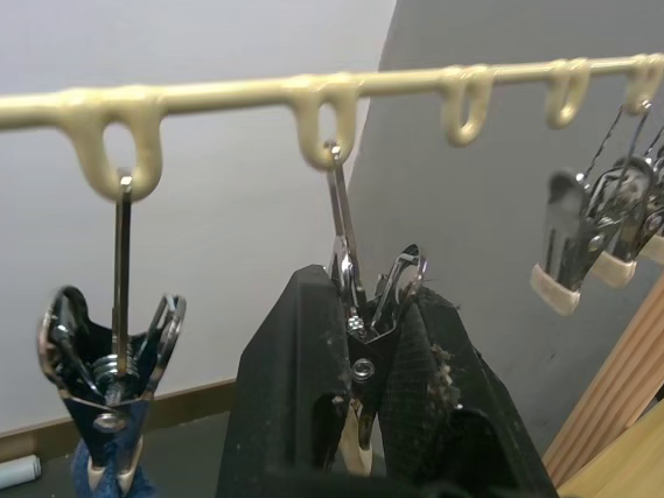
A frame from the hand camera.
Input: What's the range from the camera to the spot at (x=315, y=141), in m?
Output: 0.094 m
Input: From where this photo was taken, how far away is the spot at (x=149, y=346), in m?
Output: 0.119 m
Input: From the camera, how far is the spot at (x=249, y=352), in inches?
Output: 3.0 in
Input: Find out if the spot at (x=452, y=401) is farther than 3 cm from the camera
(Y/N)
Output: Y
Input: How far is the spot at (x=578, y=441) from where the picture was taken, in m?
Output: 0.512 m
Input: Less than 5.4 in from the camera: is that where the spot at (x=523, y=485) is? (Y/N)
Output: Y
